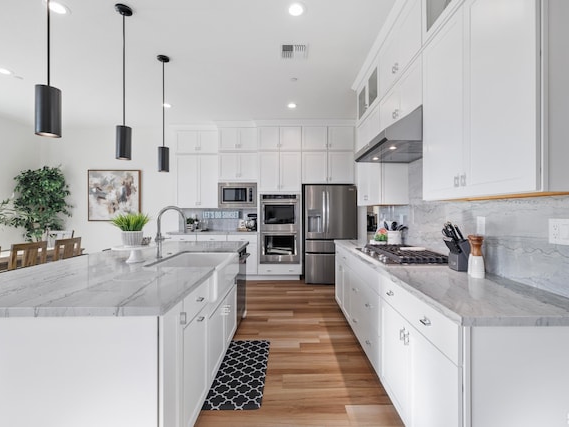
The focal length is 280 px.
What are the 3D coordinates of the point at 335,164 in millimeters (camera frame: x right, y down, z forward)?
(900, -856, 4819)

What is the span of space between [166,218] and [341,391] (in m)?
4.63

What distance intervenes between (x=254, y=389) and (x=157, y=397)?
1046 millimetres

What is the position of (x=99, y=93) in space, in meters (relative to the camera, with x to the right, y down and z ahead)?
(-2.52, -1.64, 3.92)

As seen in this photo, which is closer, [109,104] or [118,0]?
[118,0]

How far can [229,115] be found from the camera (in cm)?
471

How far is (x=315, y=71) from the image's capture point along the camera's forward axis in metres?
3.15

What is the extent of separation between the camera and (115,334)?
3.66ft

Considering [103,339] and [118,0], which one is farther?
[118,0]

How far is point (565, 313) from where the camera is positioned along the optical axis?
0.95 metres

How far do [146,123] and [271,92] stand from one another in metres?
2.84

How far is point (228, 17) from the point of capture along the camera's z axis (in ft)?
7.55

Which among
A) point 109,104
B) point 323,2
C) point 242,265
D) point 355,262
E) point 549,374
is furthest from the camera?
point 109,104

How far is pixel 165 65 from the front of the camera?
10.2 feet

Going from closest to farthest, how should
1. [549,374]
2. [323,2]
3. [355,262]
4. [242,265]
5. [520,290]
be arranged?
[549,374] < [520,290] < [323,2] < [355,262] < [242,265]

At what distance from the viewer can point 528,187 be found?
98 cm

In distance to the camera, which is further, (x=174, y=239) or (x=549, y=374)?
(x=174, y=239)

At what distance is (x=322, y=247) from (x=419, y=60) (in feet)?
10.9

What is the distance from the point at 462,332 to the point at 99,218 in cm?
625

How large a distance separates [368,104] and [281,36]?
3.64 feet

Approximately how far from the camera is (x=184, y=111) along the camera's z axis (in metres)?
4.56

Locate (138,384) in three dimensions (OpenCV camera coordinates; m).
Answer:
(-0.57, 0.67, 1.11)

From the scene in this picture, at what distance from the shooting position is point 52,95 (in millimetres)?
1582
